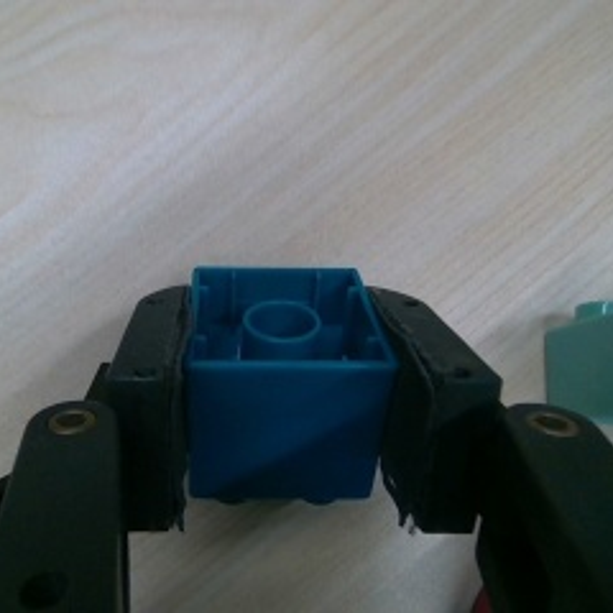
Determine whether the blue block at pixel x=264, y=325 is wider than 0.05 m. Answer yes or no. no
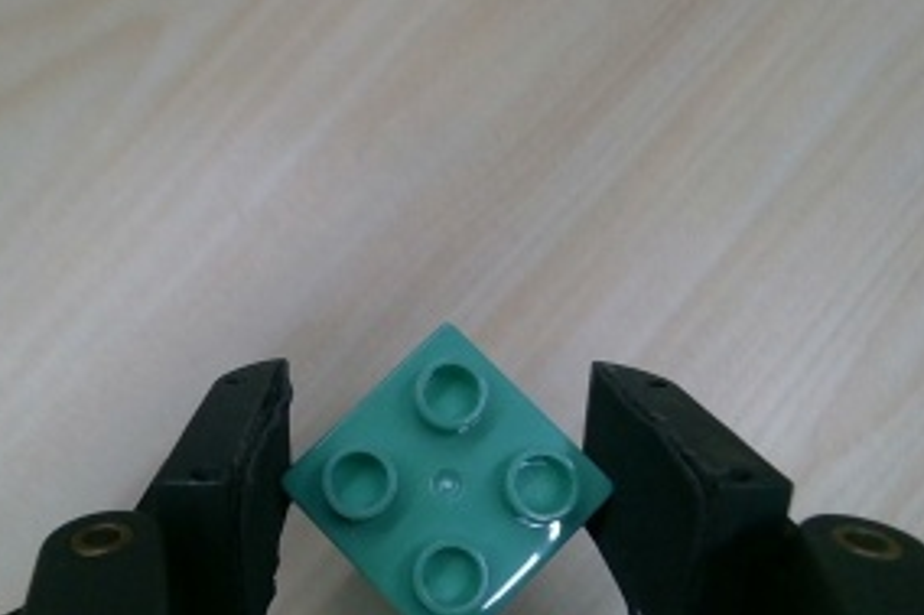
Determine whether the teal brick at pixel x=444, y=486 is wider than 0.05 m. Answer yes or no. no
